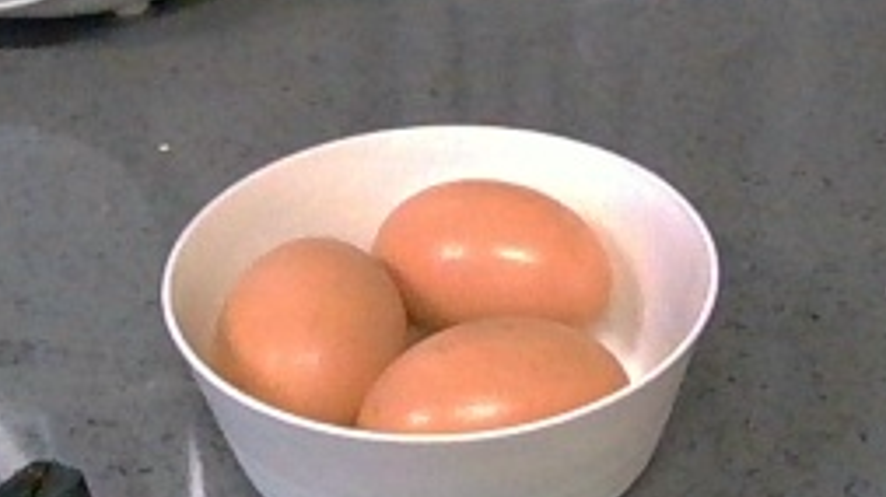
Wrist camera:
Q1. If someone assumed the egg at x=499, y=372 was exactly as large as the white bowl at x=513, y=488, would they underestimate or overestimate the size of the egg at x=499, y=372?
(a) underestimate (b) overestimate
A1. (b) overestimate

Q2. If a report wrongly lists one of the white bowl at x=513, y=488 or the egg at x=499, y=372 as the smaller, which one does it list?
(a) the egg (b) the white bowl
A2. (b) the white bowl

